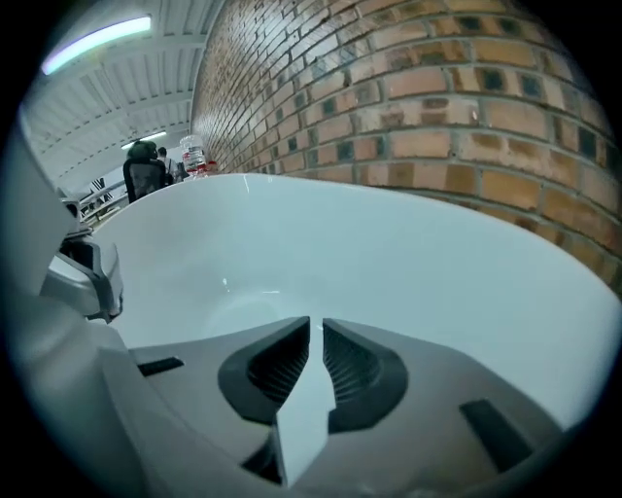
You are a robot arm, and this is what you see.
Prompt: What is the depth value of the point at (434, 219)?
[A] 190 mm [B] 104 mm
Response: A

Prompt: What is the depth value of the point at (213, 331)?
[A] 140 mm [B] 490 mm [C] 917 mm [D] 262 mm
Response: B

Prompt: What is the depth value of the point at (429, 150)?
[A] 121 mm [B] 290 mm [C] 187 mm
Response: C

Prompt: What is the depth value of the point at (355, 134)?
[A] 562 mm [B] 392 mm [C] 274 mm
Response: C

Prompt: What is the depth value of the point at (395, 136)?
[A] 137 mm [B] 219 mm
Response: B

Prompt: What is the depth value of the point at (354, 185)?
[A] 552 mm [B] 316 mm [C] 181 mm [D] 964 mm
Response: B

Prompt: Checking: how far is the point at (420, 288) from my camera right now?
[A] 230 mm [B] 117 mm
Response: A

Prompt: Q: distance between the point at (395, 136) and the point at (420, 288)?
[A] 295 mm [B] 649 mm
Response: A

